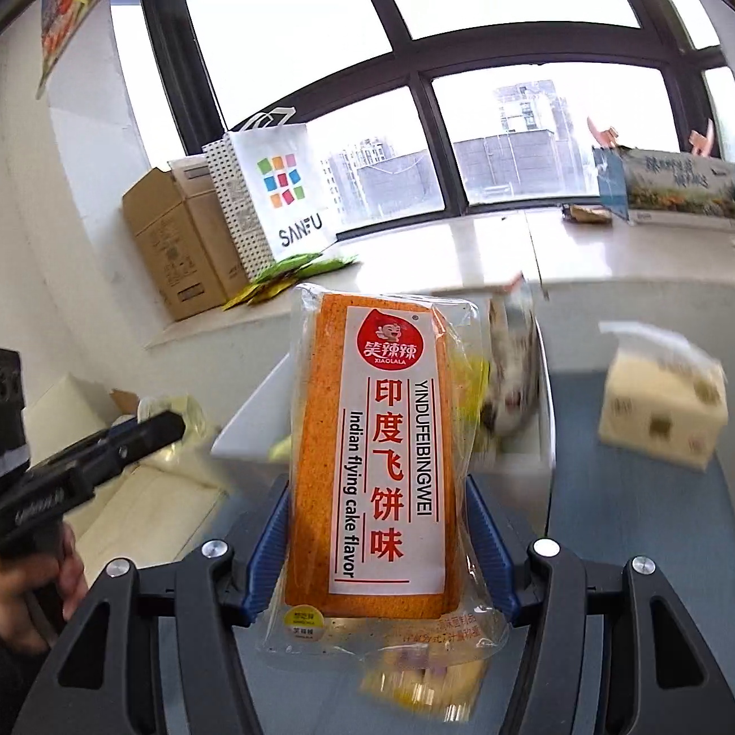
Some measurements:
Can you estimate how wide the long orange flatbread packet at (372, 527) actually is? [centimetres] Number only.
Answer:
5.2
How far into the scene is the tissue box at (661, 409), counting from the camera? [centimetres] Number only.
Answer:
23.8
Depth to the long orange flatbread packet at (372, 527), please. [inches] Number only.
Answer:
4.1
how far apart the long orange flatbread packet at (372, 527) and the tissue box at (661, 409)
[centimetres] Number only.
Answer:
29.4
